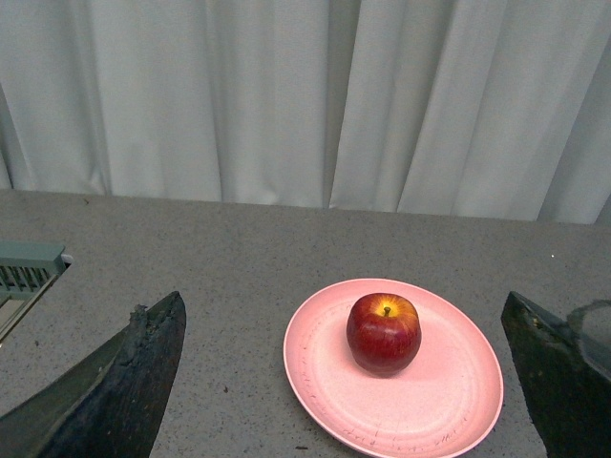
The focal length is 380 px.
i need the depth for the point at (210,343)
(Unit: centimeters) Looks like 43.1 centimeters.
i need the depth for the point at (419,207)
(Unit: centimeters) Looks like 69.9 centimeters.
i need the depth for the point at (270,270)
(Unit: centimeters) Looks like 54.7 centimeters.
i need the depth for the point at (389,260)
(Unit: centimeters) Looks like 58.2 centimeters.
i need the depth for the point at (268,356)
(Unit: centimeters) Looks like 42.0 centimeters.
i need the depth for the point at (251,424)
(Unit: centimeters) Looks like 35.5 centimeters.
